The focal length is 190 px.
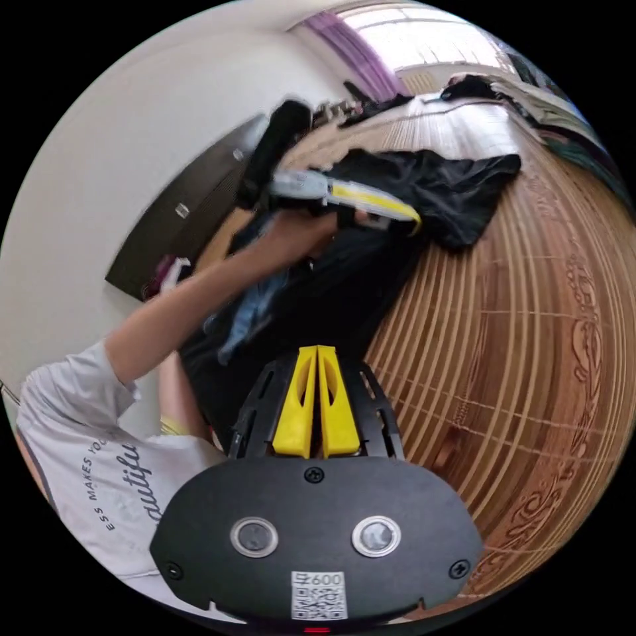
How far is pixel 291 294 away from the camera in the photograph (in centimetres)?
29.5

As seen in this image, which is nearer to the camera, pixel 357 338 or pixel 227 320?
pixel 357 338

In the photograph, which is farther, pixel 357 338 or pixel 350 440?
pixel 357 338

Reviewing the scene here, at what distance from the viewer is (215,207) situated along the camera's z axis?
3.717 ft

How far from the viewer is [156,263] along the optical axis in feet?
3.157

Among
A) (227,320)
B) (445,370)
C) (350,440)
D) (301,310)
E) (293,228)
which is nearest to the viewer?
(350,440)

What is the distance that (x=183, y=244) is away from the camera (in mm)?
1055

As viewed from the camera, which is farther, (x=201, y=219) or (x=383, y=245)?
(x=201, y=219)

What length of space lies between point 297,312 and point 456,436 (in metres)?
0.240

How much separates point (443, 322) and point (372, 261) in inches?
4.79

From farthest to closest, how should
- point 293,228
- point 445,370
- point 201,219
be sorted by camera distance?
point 201,219, point 293,228, point 445,370

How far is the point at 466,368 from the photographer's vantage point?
116mm

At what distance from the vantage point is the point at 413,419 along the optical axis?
5.05 inches

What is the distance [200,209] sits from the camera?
1063 mm

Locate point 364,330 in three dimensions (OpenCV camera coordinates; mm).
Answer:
(51, 4, 197)

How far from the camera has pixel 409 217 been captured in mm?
181

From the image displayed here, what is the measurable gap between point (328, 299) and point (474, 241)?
192 millimetres

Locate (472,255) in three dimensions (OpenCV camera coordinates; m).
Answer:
(0.162, -0.073, 0.144)

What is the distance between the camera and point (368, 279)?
21.8cm

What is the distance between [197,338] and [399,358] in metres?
0.528

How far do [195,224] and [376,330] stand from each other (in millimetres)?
1501

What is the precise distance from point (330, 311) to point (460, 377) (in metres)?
0.164

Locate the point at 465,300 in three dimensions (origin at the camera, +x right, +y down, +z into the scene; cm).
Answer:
(13.6, -2.4, 13.7)
